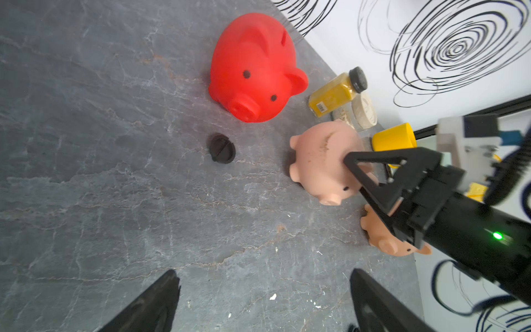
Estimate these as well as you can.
Input: Let me know the depth of the peach-tan piggy bank @ [382, 238]. Use metres. Leave out the unit.
Output: 0.39
Input: Side of the peach-tan piggy bank @ [382, 238] with respect to the end effector: left or right?
Output: right
